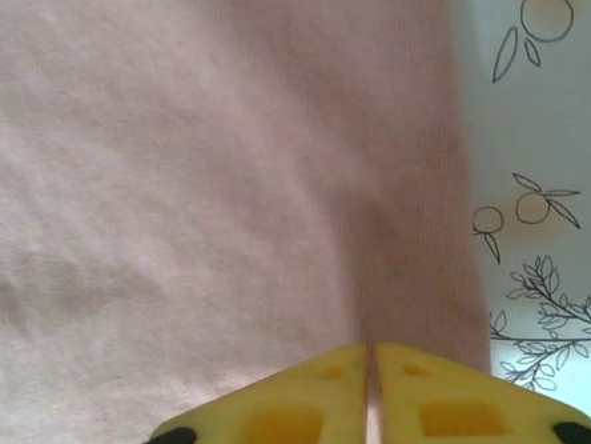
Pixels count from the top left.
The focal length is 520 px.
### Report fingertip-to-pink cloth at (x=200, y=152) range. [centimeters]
About 5.4 cm.

